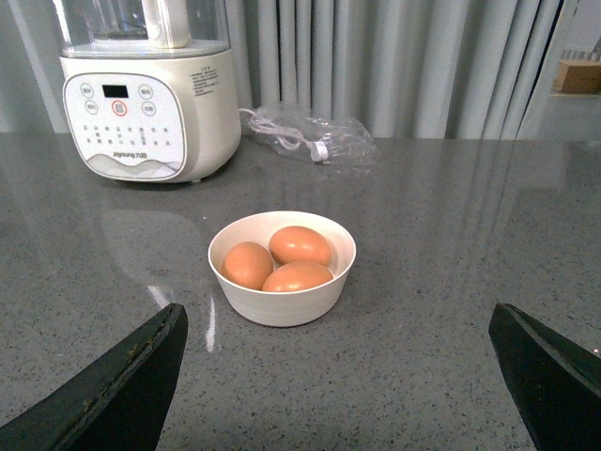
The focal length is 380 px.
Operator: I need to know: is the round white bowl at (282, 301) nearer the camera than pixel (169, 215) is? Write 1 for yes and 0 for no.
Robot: 1
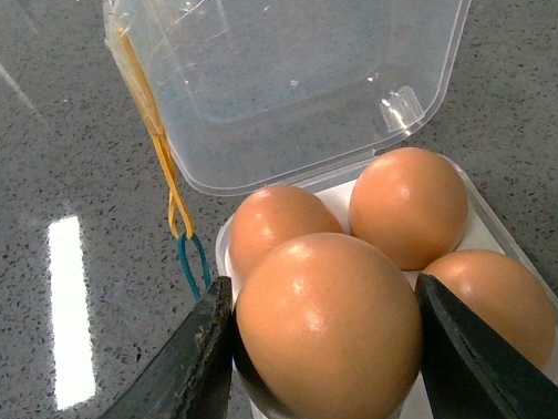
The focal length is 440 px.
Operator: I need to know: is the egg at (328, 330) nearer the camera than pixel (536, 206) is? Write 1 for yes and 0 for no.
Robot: 1
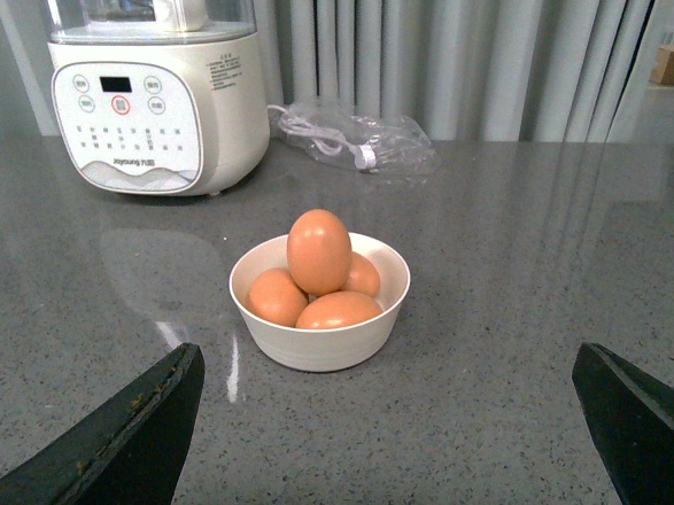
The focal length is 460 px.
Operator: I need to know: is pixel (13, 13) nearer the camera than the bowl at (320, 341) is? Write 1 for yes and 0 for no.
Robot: 0
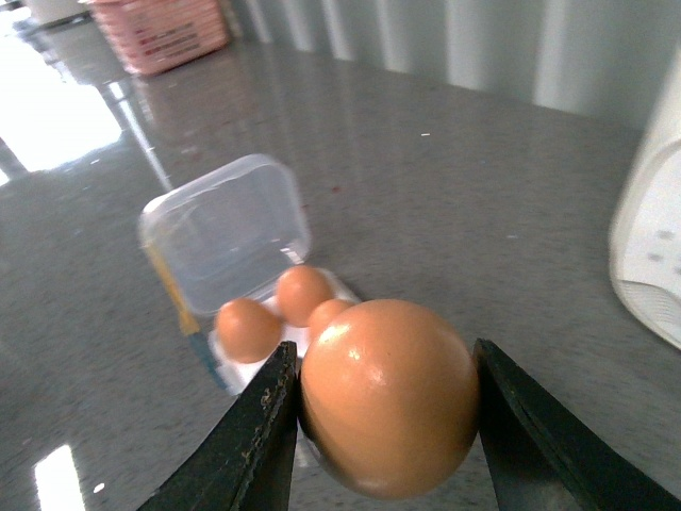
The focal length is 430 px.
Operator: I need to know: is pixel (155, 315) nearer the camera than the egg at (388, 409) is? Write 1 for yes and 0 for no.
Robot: 0
